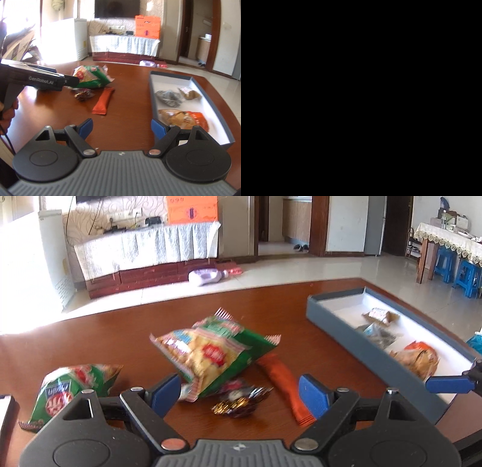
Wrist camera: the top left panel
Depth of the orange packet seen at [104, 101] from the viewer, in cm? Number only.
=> 28.1
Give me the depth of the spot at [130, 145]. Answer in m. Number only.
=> 0.189
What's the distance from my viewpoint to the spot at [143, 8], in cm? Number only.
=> 172.9
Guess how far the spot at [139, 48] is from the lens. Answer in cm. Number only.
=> 179.5
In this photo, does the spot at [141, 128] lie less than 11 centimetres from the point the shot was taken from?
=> Nope.
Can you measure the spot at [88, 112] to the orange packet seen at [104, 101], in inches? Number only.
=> 2.0
